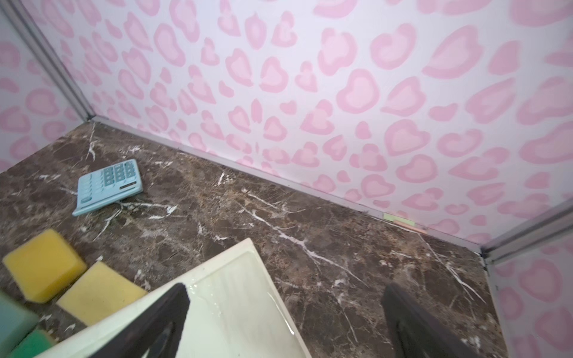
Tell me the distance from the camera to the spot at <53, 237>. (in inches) about 14.6 inches
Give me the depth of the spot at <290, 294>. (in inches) about 14.4 inches
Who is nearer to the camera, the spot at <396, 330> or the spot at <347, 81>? the spot at <396, 330>
